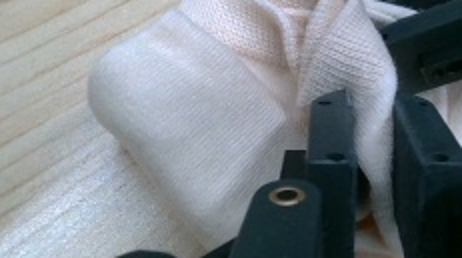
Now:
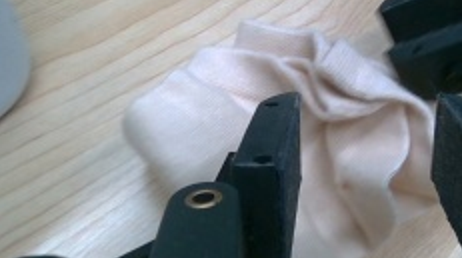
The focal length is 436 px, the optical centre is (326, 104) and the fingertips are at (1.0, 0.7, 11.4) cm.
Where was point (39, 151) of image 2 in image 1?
out of view
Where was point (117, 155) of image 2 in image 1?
[69, 136]
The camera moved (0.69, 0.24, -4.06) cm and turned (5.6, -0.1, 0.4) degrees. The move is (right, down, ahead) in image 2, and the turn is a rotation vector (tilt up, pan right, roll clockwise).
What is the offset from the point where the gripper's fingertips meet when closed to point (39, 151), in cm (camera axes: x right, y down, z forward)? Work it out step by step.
Same point in image 1: out of view, so can't triangulate
Depth by eye ≈ 14.8 cm
Right of the camera ≈ -9.9 cm
Down from the camera ≈ 1.6 cm
From the fingertips = (right, down, depth) − fingertips = (-9.9, 1.6, 14.8) − (1.0, 0.7, 11.4) = (-10.9, 0.9, 3.4) cm
If I closed now, would that point be between the fingertips? no
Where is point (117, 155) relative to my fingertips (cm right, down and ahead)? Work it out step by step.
Same point in image 1: (69, 136)
Lens distortion: small
With the camera's turn undone = (69, 136) rotated by (-5.6, 0.1, -0.4) degrees = (67, 181)
Disparity in x = 67 − 117 = -50 px
Pixels from centre = 67 − 326 = -259 px
Depth = (focal length × move right − pixels from centre × move ahead) / disparity = (436 × 0.69 − (-259) × (-4.06)) / (-50) = (300.84 − 1051.54) / (-50) = -750.7 / (-50) = 15.0 cm
Right of the camera = (x − centre x) × depth / focal length = (117 − 326) × 15.0 / 436 = -7.2 cm
Down from the camera = (y − centre y) × depth / focal length = (155 − 104) × 15.0 / 436 = 1.8 cm
From the fingertips = (right, down, depth) − fingertips = (-7.2, 1.8, 15.0) − (1.0, 0.7, 11.4) = (-8.2, 1.1, 3.6) cm
If I closed now, would that point be between the fingertips? no
